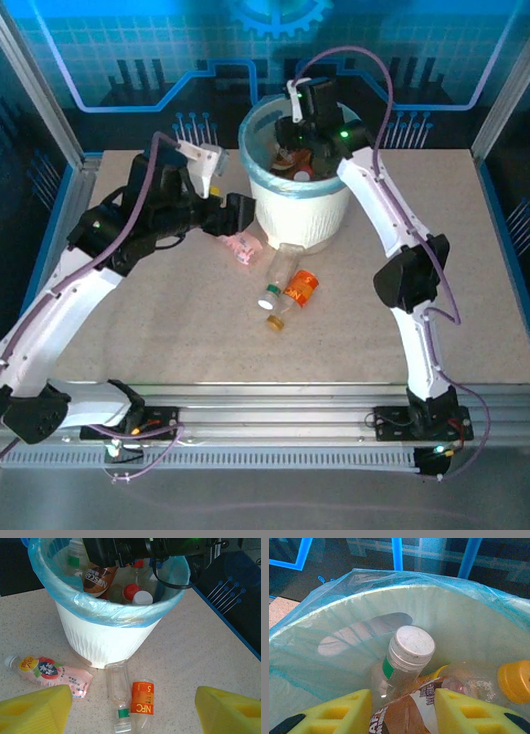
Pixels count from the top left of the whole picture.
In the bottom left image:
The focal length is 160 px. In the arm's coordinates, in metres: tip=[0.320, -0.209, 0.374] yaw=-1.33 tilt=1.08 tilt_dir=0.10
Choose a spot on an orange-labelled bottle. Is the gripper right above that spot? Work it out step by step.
Orange-labelled bottle: at (141, 699)
Where the gripper would land: (93, 729)
Error right in the image ≈ 0.105 m
Error up in the image ≈ 0.064 m
Image right, in the arm's axes = (cos(yaw), sin(yaw)) = (cos(-1.33), sin(-1.33)) = (0.238, -0.971)
Image up, in the arm's axes = (-sin(yaw), cos(yaw)) = (0.971, 0.238)
Move = error right × image right + error up × image up = 0.105 × (0.238, -0.971) + 0.064 × (0.971, 0.238) = (0.087, -0.087) m
Goal = tip + move = (0.320, -0.209) + (0.087, -0.087) = (0.407, -0.296) m
Length of the move = √(0.087² + (-0.087)²) = 0.123 m
Lined up (within 0.02 m)? 0.123 ≥ 0.02, so no
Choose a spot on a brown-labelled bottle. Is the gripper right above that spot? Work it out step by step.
Brown-labelled bottle: at (97, 579)
Where the gripper would land: (93, 729)
Error right in the image ≈ -0.042 m, after correcting for the viewing angle (in raw pixels, the point is right of the landing spot)
Error up in the image ≈ 0.239 m
Image right, in the arm's axes = (cos(yaw), sin(yaw)) = (cos(-1.33), sin(-1.33)) = (0.238, -0.971)
Image up, in the arm's axes = (-sin(yaw), cos(yaw)) = (0.971, 0.238)
Move = error right × image right + error up × image up = -0.042 × (0.238, -0.971) + 0.239 × (0.971, 0.238) = (0.222, 0.098) m
Goal = tip + move = (0.320, -0.209) + (0.222, 0.098) = (0.542, -0.111) m
Length of the move = √(0.222² + 0.098²) = 0.243 m
Lined up (within 0.02 m)? 0.243 ≥ 0.02, so no
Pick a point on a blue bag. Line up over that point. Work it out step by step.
Blue bag: at (102, 605)
Where the gripper would land: (93, 729)
Error right in the image ≈ -0.025 m, after correcting for the viewing angle (in raw pixels, the point is right of the landing spot)
Error up in the image ≈ 0.127 m
Image right, in the arm's axes = (cos(yaw), sin(yaw)) = (cos(-1.33), sin(-1.33)) = (0.238, -0.971)
Image up, in the arm's axes = (-sin(yaw), cos(yaw)) = (0.971, 0.238)
Move = error right × image right + error up × image up = -0.025 × (0.238, -0.971) + 0.127 × (0.971, 0.238) = (0.117, 0.055) m
Goal = tip + move = (0.320, -0.209) + (0.117, 0.055) = (0.437, -0.154) m
Length of the move = √(0.117² + 0.055²) = 0.129 m
Already lined up (within 0.02 m)? 0.129 ≥ 0.02, so no
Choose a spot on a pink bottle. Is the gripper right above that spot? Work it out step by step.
Pink bottle: at (49, 673)
Where the gripper would land: (93, 729)
Error right in the image ≈ -0.120 m
Error up in the image ≈ 0.106 m
Image right, in the arm's axes = (cos(yaw), sin(yaw)) = (cos(-1.33), sin(-1.33)) = (0.238, -0.971)
Image up, in the arm's axes = (-sin(yaw), cos(yaw)) = (0.971, 0.238)
Move = error right × image right + error up × image up = -0.120 × (0.238, -0.971) + 0.106 × (0.971, 0.238) = (0.074, 0.142) m
Goal = tip + move = (0.320, -0.209) + (0.074, 0.142) = (0.394, -0.067) m
Length of the move = √(0.074² + 0.142²) = 0.160 m
Lined up (within 0.02 m)? 0.160 ≥ 0.02, so no
